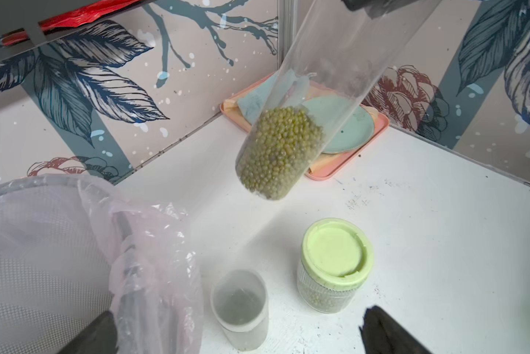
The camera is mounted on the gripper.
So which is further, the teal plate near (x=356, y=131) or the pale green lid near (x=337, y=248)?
The teal plate.
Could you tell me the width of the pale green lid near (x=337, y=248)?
7.7 cm.
